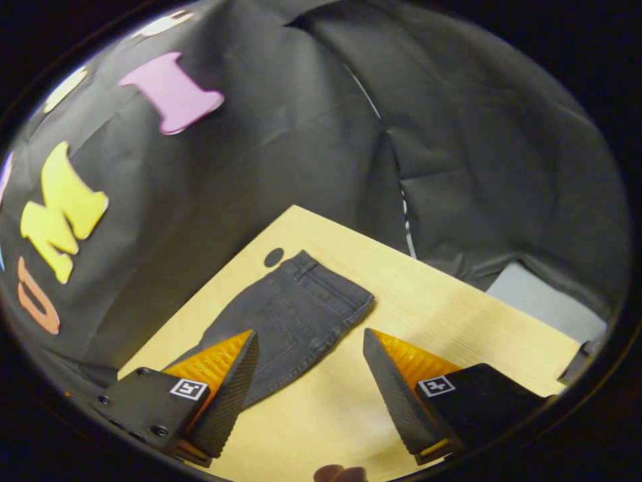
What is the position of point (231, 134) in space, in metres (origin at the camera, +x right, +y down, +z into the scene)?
(-0.209, -0.290, 0.425)

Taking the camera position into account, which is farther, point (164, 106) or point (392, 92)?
point (392, 92)

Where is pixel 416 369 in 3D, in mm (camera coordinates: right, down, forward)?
(49, 71, 81)

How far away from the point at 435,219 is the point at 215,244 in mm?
773

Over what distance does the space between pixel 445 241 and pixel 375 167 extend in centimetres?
47.7

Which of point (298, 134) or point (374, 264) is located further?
point (298, 134)

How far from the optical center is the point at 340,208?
0.628 meters

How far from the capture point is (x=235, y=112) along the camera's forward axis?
40.1 centimetres

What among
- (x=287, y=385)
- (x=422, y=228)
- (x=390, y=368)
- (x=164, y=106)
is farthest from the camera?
(x=422, y=228)

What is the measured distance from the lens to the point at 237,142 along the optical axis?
0.440m

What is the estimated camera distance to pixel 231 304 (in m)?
0.383

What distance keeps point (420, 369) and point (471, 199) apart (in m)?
0.794

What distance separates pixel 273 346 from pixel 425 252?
0.811m

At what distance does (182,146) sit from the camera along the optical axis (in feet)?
1.211

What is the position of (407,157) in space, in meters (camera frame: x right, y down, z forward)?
(0.294, -0.318, 0.635)

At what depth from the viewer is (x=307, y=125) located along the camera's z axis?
1.622 ft

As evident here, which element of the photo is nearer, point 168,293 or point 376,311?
point 376,311

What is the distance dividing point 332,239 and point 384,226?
17.03 inches

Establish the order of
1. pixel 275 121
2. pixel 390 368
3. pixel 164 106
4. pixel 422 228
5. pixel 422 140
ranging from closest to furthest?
1. pixel 390 368
2. pixel 164 106
3. pixel 275 121
4. pixel 422 140
5. pixel 422 228

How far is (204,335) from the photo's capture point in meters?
0.361

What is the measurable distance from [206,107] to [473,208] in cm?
90.8

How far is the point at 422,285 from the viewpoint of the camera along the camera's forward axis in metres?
0.256

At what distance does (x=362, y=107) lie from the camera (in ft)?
1.719
